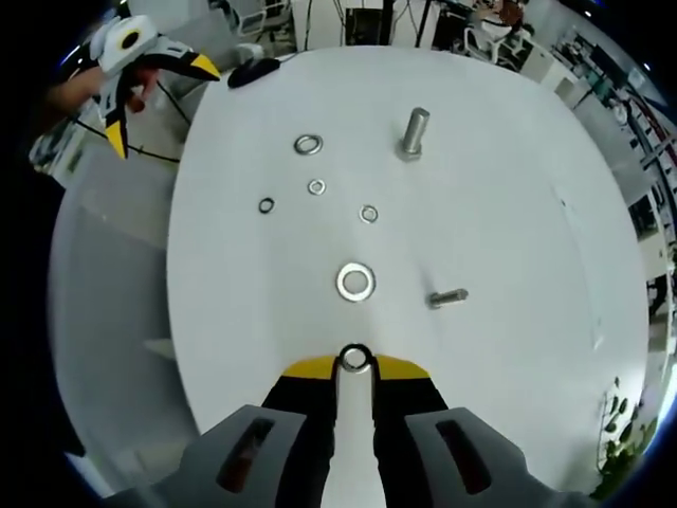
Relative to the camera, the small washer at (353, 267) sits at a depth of 204mm.
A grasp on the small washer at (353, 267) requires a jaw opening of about 34mm.
